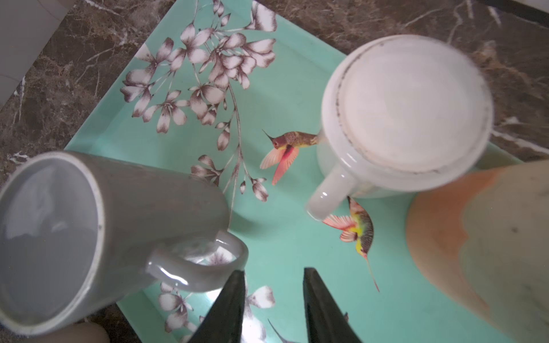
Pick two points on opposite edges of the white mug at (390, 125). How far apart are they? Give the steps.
True size ≈ 7.8 cm
Endpoints: (367, 43), (409, 191)
Apparent size = √((409 − 367)² + (191 − 43)²) = 154 px
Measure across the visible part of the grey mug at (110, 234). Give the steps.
True size ≈ 6.8 cm
Endpoints: (90, 155), (126, 294)
Apparent size = √((126 − 90)² + (294 − 155)²) = 144 px
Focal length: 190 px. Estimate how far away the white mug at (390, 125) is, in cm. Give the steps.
Distance = focal length × true size ÷ apparent size = 190 × 7.8 ÷ 154 = 9.6 cm
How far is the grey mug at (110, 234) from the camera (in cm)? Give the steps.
Distance = focal length × true size ÷ apparent size = 190 × 6.8 ÷ 144 = 9.0 cm
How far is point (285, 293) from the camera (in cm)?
16.9
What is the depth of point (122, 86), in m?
0.23
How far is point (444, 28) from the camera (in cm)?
18.2
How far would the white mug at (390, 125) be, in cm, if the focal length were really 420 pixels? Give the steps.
Distance = focal length × true size ÷ apparent size = 420 × 7.8 ÷ 154 = 21.3 cm
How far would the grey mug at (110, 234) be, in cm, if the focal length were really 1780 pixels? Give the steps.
Distance = focal length × true size ÷ apparent size = 1780 × 6.8 ÷ 144 = 84.1 cm
